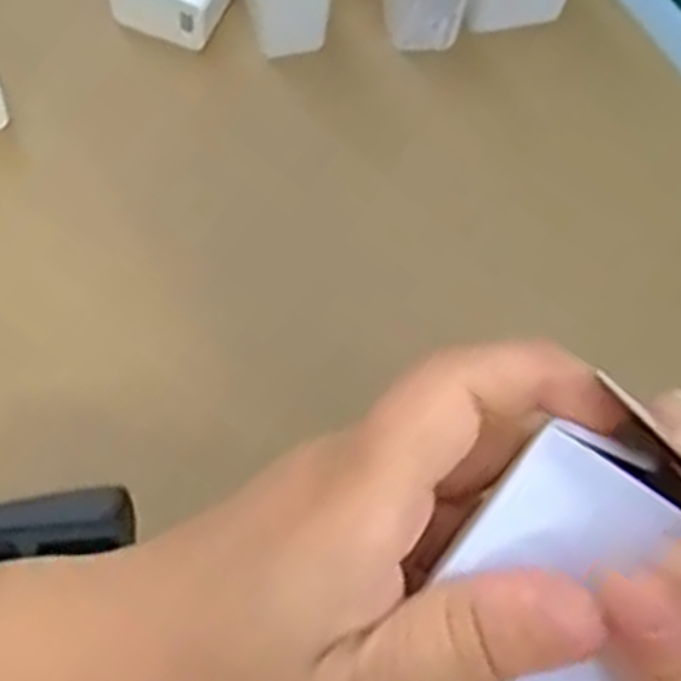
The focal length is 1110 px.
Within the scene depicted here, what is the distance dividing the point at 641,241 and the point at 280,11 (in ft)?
0.52

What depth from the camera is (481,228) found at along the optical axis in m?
0.40

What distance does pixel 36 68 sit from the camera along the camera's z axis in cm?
46.5

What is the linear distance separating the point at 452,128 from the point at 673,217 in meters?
0.08

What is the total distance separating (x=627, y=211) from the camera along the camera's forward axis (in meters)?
0.40

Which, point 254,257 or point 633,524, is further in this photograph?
point 254,257

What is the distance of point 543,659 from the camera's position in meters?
0.22

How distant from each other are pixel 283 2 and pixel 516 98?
97 millimetres

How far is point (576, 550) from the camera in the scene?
0.724 ft

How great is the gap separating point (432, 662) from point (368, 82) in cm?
25.4

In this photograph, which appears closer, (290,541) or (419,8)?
(290,541)

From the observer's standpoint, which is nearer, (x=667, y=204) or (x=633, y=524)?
(x=633, y=524)

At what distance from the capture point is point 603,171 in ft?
1.32

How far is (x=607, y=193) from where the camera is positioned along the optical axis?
15.80 inches

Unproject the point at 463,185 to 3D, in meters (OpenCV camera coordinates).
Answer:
(0.045, -0.057, 0.404)

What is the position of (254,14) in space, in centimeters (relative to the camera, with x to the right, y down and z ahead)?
(-3.3, -12.7, 41.8)

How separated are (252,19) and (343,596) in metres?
0.27

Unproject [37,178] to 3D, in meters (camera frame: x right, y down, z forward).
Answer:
(-0.109, -0.058, 0.387)

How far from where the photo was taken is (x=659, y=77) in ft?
1.32

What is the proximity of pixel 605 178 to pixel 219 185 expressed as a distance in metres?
0.14

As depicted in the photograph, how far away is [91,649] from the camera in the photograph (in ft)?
0.74
